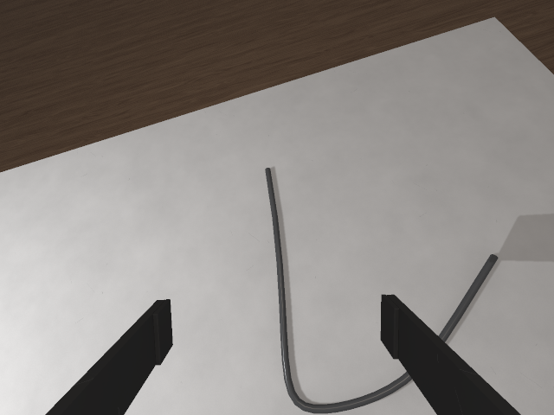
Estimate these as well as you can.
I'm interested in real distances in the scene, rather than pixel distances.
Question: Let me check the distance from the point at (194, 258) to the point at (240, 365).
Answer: approximately 120 millimetres

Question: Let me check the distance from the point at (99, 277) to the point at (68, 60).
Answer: approximately 1780 millimetres

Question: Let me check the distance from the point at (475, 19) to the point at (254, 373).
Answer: approximately 1670 millimetres

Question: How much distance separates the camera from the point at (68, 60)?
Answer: approximately 1577 millimetres

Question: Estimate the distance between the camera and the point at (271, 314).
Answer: approximately 291 millimetres

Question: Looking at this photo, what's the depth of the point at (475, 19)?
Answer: approximately 1282 millimetres

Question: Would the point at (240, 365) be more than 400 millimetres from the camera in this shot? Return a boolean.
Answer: false

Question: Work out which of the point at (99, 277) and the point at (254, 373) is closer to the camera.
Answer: the point at (254, 373)

